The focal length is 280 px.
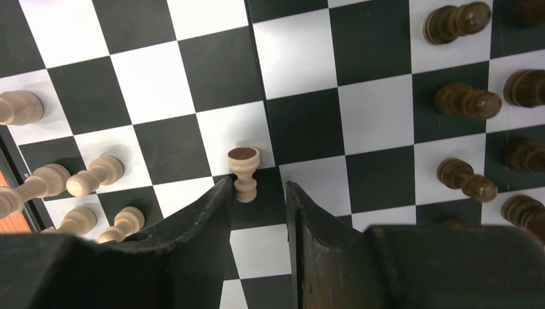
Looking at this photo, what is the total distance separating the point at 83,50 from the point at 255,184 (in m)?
0.11

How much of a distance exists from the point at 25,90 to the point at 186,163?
0.09 metres

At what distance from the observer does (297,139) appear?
144mm

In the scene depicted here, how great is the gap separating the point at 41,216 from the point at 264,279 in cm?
14.3

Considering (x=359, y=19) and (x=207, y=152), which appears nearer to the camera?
(x=359, y=19)

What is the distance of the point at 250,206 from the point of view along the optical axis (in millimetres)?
157

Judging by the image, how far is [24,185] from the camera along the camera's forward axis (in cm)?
13.7

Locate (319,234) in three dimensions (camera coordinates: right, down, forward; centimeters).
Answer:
(1.4, 2.2, 7.7)

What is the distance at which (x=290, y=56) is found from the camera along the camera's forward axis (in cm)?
13.2

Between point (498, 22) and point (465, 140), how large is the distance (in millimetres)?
54

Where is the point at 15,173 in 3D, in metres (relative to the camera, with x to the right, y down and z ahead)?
(-0.148, 0.012, 0.158)

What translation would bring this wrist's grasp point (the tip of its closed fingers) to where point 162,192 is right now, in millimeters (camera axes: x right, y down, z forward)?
(-55, 4, 8)

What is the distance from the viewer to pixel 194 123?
0.14 m

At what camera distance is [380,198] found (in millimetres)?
152

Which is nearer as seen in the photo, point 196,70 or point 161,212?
point 196,70

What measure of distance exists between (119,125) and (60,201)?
0.07m

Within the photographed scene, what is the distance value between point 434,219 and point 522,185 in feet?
0.16

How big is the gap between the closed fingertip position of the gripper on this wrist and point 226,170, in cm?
2.0

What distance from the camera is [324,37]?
0.13 meters

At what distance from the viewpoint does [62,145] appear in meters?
0.15

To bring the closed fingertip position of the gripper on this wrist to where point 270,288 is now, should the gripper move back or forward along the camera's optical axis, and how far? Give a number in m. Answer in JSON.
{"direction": "forward", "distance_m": 0.025}

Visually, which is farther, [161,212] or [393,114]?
[161,212]

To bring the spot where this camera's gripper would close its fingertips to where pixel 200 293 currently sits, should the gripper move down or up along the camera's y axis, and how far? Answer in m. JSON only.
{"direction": "down", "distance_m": 0.024}

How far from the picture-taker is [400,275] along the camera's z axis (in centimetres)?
3.0

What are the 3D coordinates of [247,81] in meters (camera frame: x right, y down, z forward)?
(-0.011, -0.035, 0.136)
